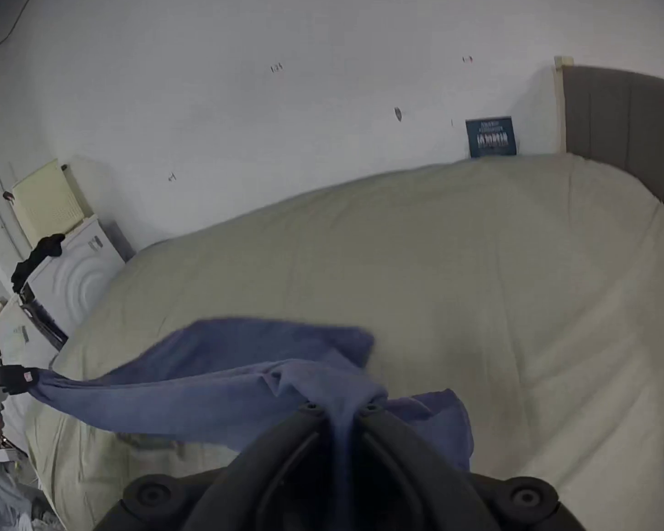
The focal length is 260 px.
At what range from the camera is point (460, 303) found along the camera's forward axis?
299 millimetres

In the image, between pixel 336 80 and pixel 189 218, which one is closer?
pixel 336 80

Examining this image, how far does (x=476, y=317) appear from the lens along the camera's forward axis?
0.897 ft

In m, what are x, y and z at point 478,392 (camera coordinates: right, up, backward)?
(0.142, -0.122, -0.204)

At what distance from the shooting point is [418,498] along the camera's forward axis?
0.041 m

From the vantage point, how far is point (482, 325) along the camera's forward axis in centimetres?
26.2

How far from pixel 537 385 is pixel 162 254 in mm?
1248

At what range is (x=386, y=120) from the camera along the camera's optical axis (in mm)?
769

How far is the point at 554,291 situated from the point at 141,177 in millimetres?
1520

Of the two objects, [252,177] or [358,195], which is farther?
[252,177]

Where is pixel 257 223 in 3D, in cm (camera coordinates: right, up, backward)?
(-24.0, 13.7, -81.4)

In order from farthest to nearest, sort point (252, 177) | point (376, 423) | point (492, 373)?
point (252, 177) → point (492, 373) → point (376, 423)

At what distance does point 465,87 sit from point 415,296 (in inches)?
30.10

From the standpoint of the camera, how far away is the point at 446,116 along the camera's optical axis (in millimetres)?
718

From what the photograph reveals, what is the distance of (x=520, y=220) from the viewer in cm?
38.0

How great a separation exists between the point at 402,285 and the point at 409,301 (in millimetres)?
35

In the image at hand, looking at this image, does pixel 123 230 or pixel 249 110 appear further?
pixel 123 230

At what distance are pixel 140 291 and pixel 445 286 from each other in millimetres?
908

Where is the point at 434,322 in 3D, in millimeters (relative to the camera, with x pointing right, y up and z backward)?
(124, -68, -292)

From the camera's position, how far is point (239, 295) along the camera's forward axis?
0.488 metres

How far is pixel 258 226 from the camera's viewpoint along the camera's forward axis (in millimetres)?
786

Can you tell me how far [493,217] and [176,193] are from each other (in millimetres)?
1229

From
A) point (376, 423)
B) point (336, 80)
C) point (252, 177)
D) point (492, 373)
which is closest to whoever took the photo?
point (376, 423)
